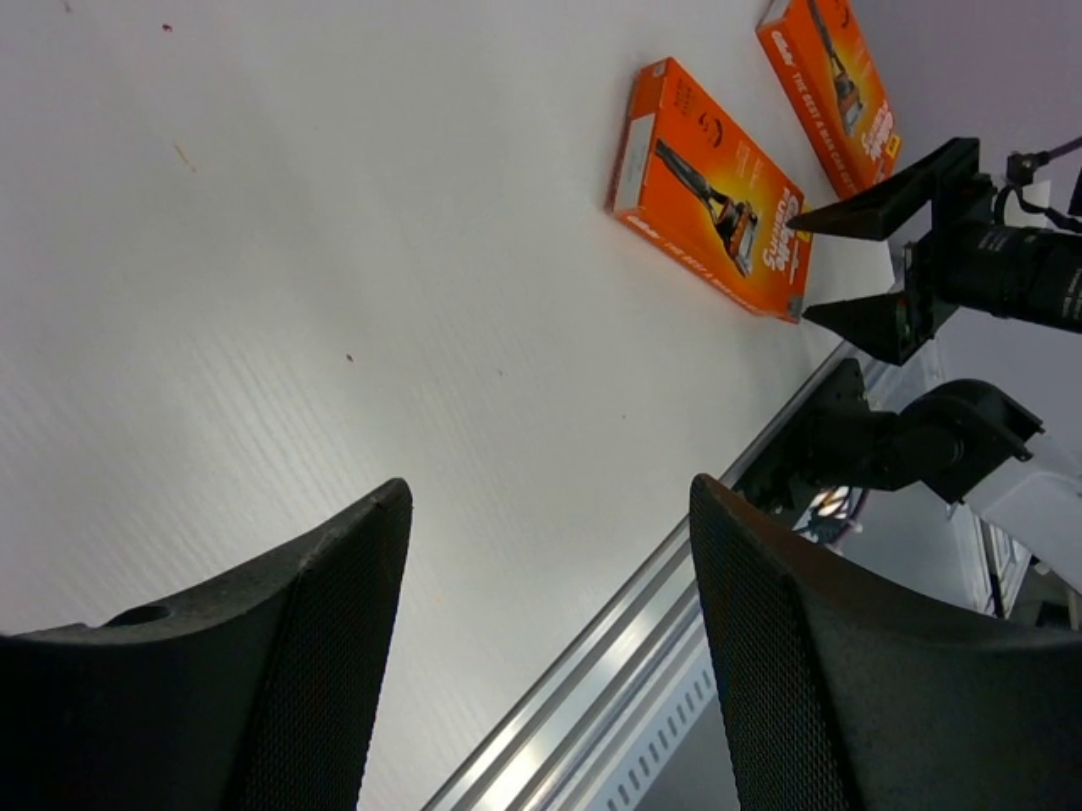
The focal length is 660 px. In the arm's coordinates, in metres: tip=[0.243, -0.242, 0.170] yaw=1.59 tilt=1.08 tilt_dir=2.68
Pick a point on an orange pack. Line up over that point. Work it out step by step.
Orange pack: at (697, 186)
Spot straight below the gripper: (291, 459)
Offset right in the image ≈ 0.242 m
Offset up in the image ≈ 0.162 m
Image right, in the arm's axes = (cos(yaw), sin(yaw)) = (cos(1.59), sin(1.59)) = (-0.019, 1.000)
Image up, in the arm's axes = (-sin(yaw), cos(yaw)) = (-1.000, -0.019)
Move = offset right × image right + offset up × image up = 0.242 × (-0.019, 1.000) + 0.162 × (-1.000, -0.019) = (-0.167, 0.239) m
Target = tip + move = (0.243, -0.242) + (-0.167, 0.239) = (0.076, -0.003) m
Distance to move = √((-0.167)² + 0.239²) = 0.292 m
Lined up to begin with (within 0.02 m)? 0.292 ≥ 0.02, so no
